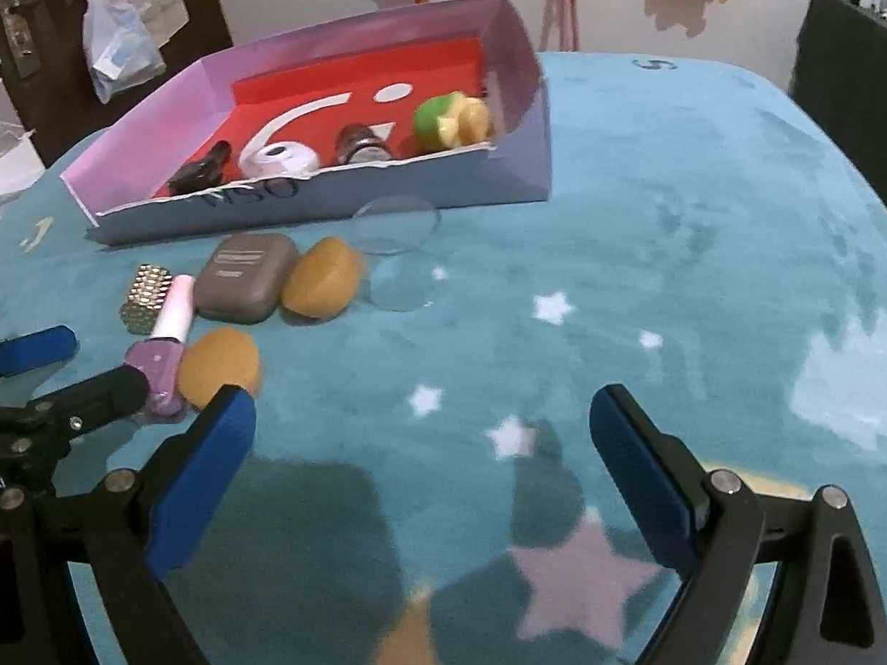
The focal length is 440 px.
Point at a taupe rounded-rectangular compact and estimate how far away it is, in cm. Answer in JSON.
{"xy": [247, 276], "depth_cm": 19.4}
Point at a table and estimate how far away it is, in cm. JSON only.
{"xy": [745, 214], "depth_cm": 18.8}
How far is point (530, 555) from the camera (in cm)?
10.7
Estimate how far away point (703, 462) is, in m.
0.112
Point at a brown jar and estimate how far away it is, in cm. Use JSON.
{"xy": [362, 143], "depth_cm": 24.1}
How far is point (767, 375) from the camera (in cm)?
12.6
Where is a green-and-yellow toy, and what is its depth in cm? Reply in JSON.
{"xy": [453, 120], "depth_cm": 24.2}
